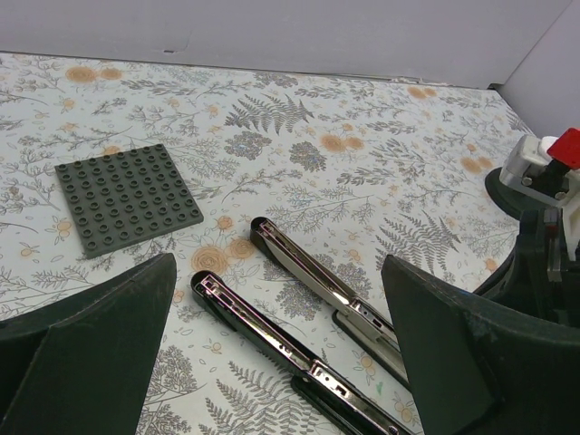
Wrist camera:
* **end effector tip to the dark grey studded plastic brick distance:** 30.6 centimeters
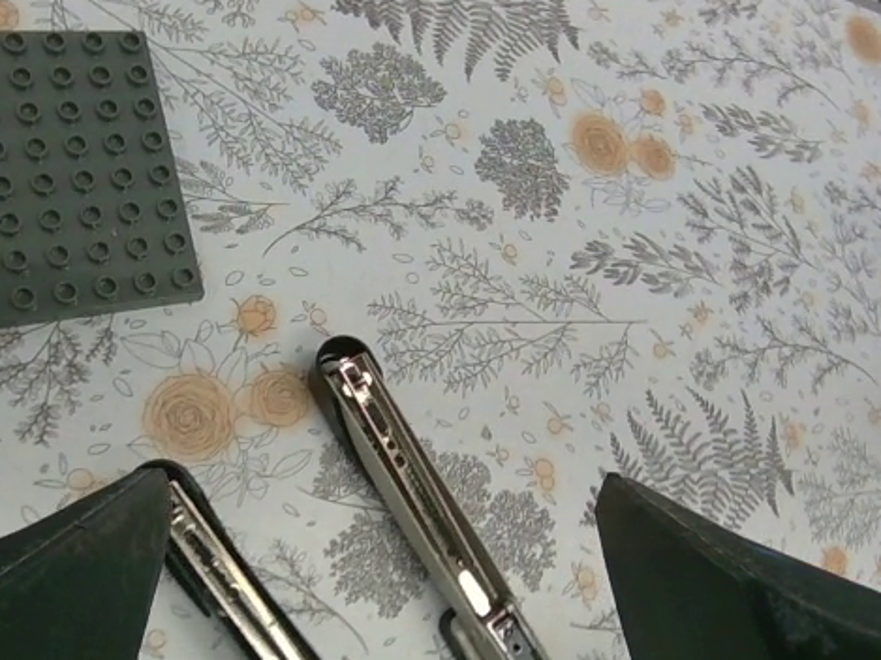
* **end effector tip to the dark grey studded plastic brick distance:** 23.8 centimeters
